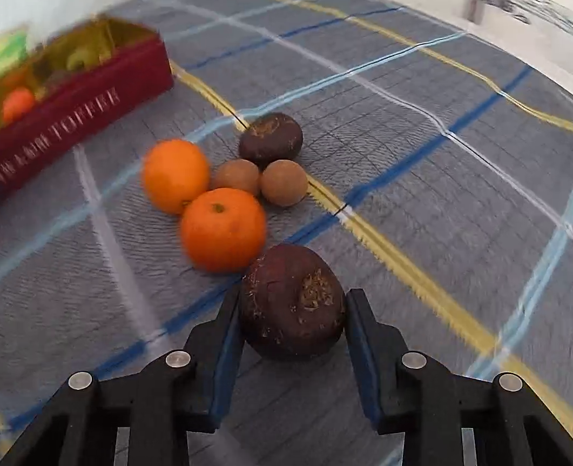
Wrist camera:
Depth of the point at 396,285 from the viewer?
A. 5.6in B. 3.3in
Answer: A
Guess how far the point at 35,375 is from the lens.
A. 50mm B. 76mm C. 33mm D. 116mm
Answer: D
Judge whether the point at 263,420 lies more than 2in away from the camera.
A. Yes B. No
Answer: A
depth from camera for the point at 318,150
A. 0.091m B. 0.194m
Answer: B
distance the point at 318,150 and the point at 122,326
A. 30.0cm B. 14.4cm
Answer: B
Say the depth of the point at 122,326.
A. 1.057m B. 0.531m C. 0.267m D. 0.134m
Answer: D
